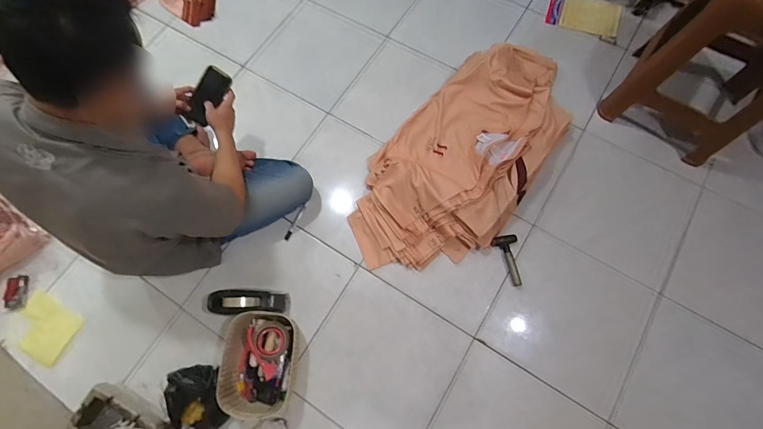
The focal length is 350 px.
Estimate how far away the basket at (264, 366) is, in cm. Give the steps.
Edge pixels: (259, 311), (259, 420)
True size across the view ≈ 30.5 cm
Size in the image = 420 - 311 = 109 px
Distance from the camera = focal length · true size / size in the image = 350 · 30.5 / 109 = 97.9 cm
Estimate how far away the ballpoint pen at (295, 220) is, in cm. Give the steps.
Edge pixels: (303, 205), (285, 240)
True size across the view ≈ 13.0 cm
Size in the image = √((303 - 285)² + (240 - 205)²) = 39 px
Distance from the camera = focal length · true size / size in the image = 350 · 13.0 / 39 = 116.7 cm
